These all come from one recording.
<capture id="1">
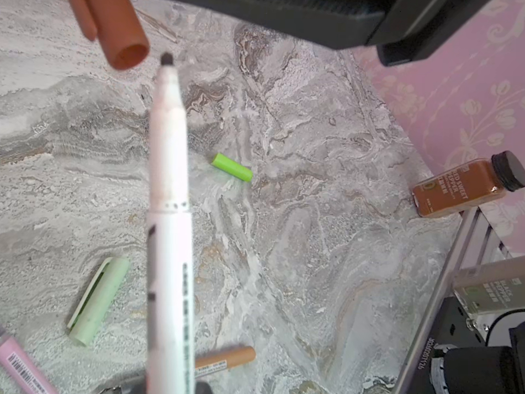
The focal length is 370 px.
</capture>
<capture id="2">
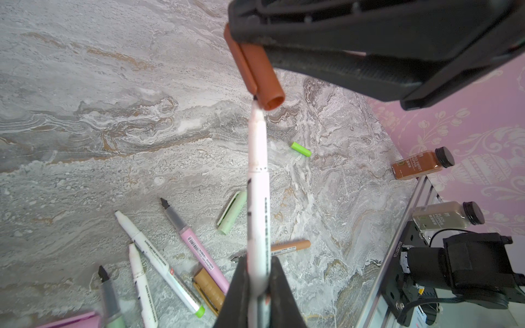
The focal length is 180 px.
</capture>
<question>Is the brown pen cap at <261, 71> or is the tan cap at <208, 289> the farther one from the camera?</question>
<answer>the tan cap</answer>
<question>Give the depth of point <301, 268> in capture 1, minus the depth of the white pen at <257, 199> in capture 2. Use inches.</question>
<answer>11.4 inches</answer>
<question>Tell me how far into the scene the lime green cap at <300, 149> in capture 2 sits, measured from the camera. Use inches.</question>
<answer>13.0 inches</answer>
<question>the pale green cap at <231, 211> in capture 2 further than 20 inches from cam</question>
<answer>nope</answer>
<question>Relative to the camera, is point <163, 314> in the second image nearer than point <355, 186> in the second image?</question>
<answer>yep</answer>
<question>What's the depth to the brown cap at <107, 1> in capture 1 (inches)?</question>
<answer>3.1 inches</answer>
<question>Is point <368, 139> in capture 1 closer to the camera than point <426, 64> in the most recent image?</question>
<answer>nope</answer>
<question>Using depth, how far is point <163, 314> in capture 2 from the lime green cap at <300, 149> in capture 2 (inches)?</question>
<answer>10.8 inches</answer>
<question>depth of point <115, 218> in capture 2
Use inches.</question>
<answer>7.3 inches</answer>
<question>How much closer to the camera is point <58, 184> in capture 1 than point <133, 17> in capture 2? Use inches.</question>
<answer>1.4 inches</answer>
